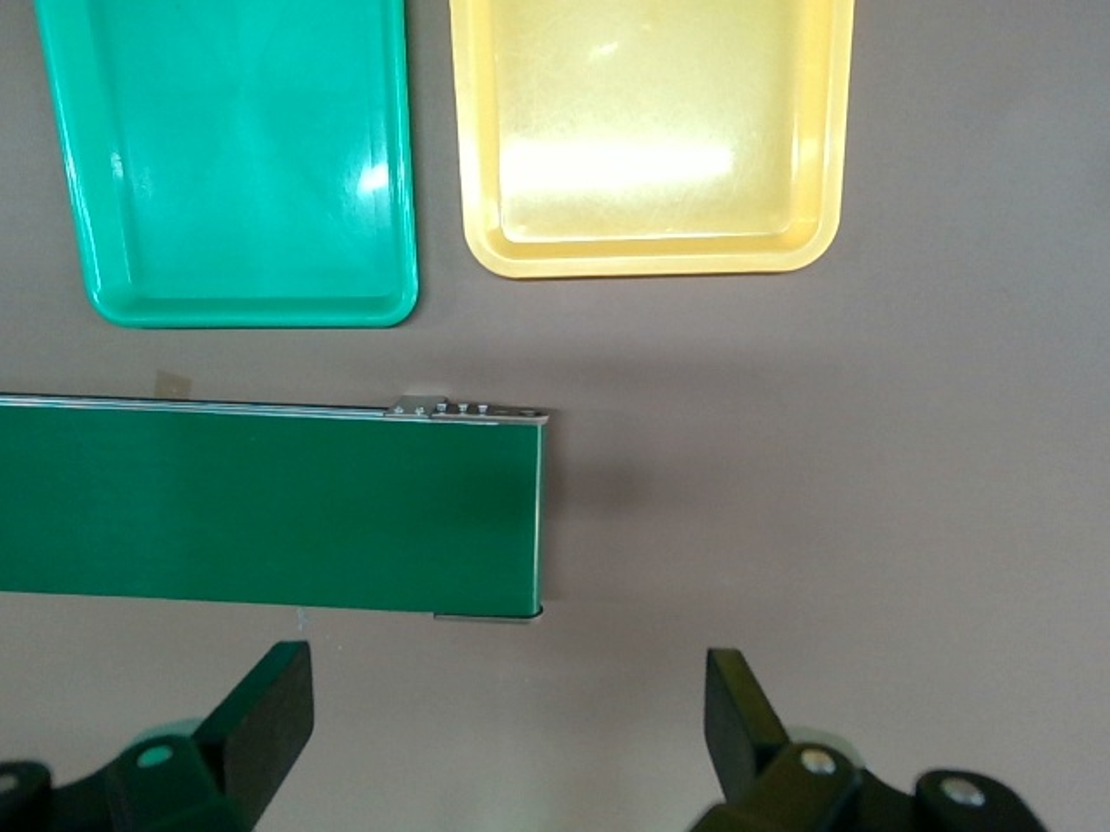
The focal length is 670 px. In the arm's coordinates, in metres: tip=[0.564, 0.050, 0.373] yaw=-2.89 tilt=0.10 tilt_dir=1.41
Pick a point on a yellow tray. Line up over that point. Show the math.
Yellow tray: pixel (646, 137)
Spot straight below the gripper: (560, 394)
Gap right in the image ≈ 0.064 m
Gap up in the image ≈ 0.190 m
Image right, in the arm's axes = (cos(yaw), sin(yaw)) = (cos(-2.89), sin(-2.89)) = (-0.969, -0.249)
Image up, in the arm's axes = (-sin(yaw), cos(yaw)) = (0.249, -0.969)
Move = gap right × image right + gap up × image up = 0.064 × (-0.969, -0.249) + 0.190 × (0.249, -0.969) = (-0.015, -0.200) m
Goal = tip + move = (0.564, 0.050) + (-0.015, -0.200) = (0.549, -0.150) m
Distance to move = √((-0.015)² + (-0.200)²) = 0.201 m
Lined up already (within 0.02 m)? 0.201 ≥ 0.02, so no
